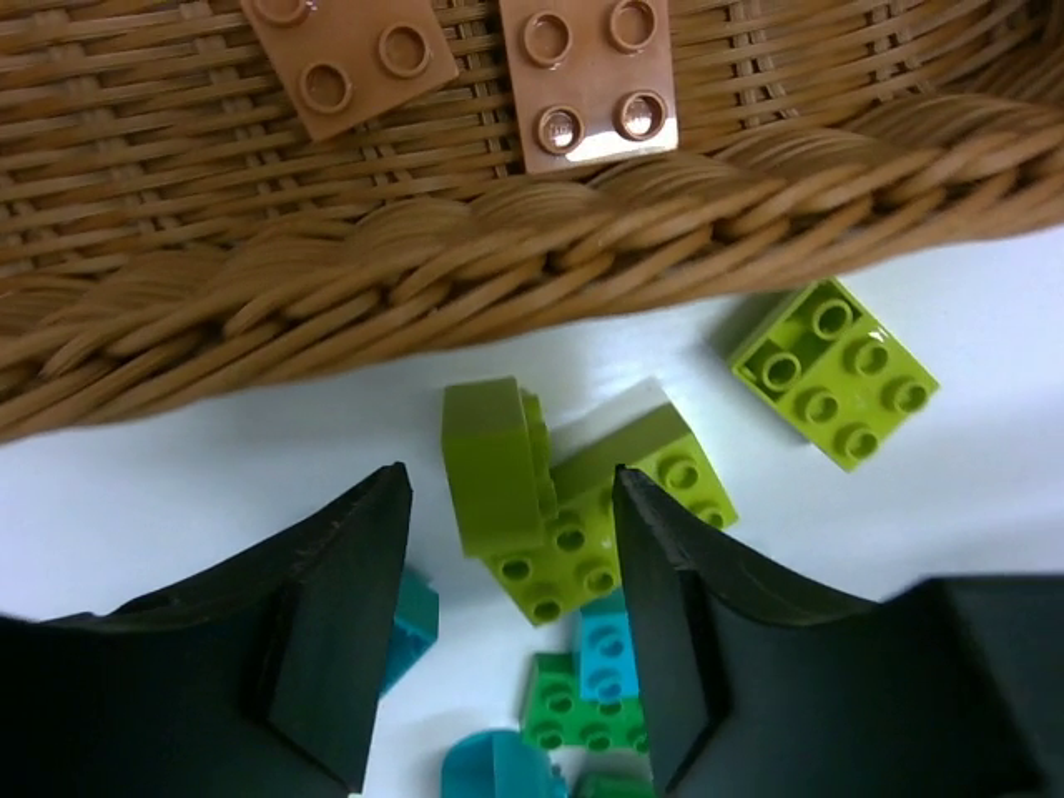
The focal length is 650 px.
Between the orange-brown lego located at 353,59 and the lime green brick located at 822,361, the greater distance from the camera belongs to the lime green brick.
Edge to edge, the lime green brick located at 822,361 spans 0.031 m.
The orange-brown lego located at 353,59 lies at a distance from the lime green brick located at 822,361 of about 0.120 m.
